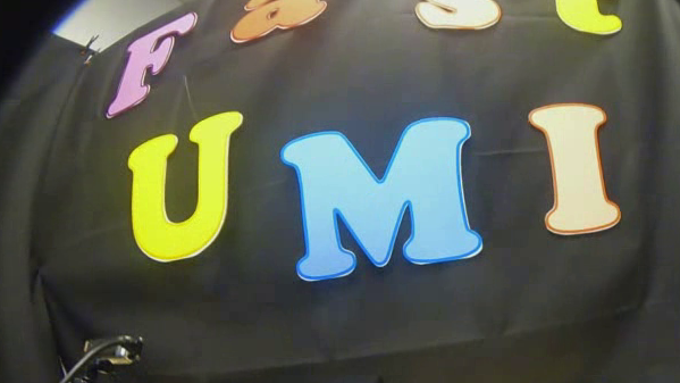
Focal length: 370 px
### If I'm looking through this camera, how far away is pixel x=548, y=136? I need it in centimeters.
60.8 centimeters

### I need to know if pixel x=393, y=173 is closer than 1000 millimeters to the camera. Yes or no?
yes

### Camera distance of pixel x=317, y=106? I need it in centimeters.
71.6 centimeters

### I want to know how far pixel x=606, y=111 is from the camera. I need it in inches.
23.1 inches

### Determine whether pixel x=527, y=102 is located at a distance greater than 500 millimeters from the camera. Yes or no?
yes

